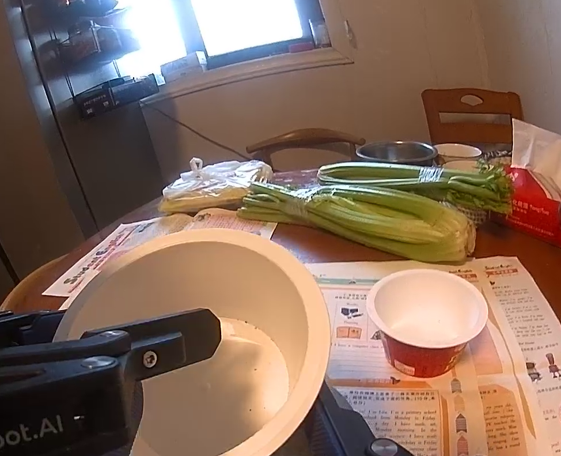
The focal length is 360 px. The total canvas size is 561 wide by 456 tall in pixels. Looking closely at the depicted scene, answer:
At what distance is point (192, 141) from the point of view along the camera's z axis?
1511 mm

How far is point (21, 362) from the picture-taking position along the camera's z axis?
0.06 m

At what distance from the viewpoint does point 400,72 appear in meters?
1.30

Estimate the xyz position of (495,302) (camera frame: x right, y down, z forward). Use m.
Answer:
(0.240, 0.069, 0.333)

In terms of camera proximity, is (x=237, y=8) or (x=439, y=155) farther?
(x=237, y=8)

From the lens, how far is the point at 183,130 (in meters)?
1.49

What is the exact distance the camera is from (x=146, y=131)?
4.733ft

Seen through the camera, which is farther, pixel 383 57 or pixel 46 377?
pixel 383 57

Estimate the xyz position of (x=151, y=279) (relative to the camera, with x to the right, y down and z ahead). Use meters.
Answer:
(-0.057, 0.022, 0.148)

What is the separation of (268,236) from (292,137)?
953mm

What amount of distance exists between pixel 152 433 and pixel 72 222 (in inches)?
40.58

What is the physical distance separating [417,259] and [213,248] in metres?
0.34

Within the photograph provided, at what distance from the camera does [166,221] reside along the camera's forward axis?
26.70 inches

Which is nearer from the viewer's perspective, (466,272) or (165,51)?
(466,272)

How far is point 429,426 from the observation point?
0.22 metres

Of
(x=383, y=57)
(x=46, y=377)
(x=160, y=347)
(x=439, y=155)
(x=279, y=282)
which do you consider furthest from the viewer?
(x=383, y=57)

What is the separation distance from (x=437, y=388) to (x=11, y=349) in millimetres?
289

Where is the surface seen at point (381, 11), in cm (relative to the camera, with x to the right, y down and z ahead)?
(43.5, -88.4, 120.0)

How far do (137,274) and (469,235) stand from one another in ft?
1.24

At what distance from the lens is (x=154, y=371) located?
92mm

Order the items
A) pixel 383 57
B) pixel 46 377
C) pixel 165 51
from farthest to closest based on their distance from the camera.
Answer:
pixel 165 51 → pixel 383 57 → pixel 46 377

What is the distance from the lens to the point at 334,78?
1349mm

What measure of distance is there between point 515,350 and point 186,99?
1475 millimetres
